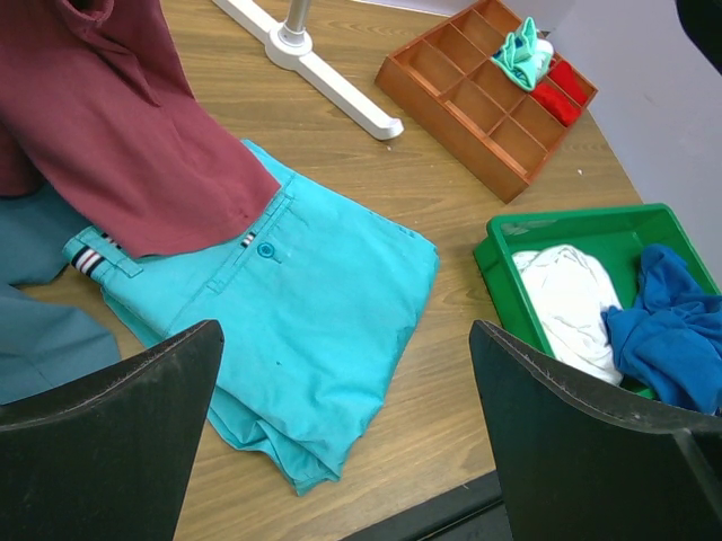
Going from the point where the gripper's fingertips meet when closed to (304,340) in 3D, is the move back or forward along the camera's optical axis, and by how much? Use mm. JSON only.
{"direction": "forward", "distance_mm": 256}

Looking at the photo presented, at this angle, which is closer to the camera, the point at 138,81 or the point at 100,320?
the point at 138,81

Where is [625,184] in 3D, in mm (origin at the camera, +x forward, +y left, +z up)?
(781, -467, 164)

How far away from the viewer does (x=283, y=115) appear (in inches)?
21.44

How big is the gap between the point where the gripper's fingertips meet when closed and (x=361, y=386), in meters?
0.266

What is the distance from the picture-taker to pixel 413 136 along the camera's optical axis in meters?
0.618

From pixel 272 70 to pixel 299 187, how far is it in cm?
20.6

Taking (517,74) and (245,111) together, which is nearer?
(245,111)

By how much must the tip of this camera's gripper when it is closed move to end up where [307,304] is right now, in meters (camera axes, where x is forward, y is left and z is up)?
(0.275, 0.048, -0.009)

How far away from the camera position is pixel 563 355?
0.523m

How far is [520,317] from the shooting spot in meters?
0.495

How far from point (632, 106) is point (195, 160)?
2.621 feet

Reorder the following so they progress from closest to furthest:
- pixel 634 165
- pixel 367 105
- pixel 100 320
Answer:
pixel 100 320 < pixel 367 105 < pixel 634 165

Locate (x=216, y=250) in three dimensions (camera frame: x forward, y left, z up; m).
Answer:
(0.408, 0.137, 0.023)

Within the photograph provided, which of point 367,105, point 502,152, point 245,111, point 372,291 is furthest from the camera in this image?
point 502,152

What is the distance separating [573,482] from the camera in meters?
0.077

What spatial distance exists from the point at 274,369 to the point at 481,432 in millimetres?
234

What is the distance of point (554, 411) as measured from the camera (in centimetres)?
8.5

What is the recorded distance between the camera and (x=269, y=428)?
360mm

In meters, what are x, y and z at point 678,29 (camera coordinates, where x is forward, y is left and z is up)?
(0.732, -0.527, 0.412)

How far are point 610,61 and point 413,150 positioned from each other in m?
0.522

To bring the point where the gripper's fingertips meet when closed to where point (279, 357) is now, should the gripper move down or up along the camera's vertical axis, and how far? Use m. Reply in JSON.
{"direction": "down", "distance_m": 0.054}

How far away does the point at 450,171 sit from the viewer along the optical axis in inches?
24.27

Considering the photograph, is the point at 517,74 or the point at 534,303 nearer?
the point at 534,303

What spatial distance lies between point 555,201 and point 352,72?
0.362 m

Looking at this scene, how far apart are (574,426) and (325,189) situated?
1.428 ft

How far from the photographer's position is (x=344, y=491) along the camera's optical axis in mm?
390
